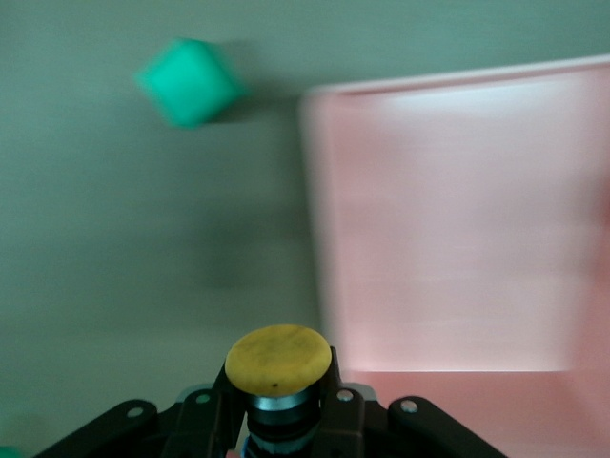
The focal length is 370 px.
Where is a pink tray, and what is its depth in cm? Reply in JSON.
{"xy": [460, 195], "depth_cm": 32.5}
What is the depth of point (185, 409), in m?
0.110
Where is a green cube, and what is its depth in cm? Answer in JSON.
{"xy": [189, 81], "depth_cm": 27.4}
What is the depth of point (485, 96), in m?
0.290
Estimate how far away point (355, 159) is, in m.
0.325
